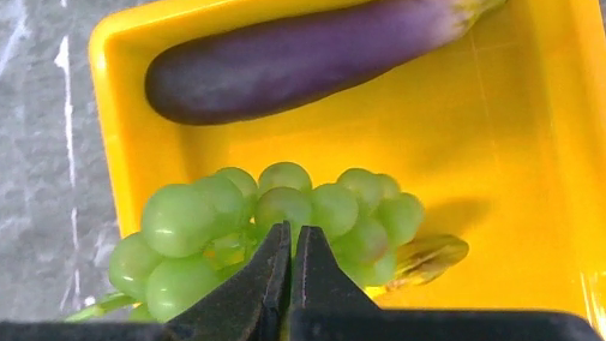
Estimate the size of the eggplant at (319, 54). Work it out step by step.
True size ≈ 19.3 cm
Edges: (148, 98), (489, 11)
Apparent size = √((489 - 148)² + (98 - 11)²) = 352 px
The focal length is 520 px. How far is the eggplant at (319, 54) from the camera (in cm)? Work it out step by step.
Distance = focal length × true size / apparent size = 520 × 19.3 / 352 = 28.5 cm
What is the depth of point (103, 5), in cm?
33.9
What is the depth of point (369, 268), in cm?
17.3
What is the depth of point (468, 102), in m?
0.30
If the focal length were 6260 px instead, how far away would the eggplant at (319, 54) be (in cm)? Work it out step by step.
Distance = focal length × true size / apparent size = 6260 × 19.3 / 352 = 343.2 cm
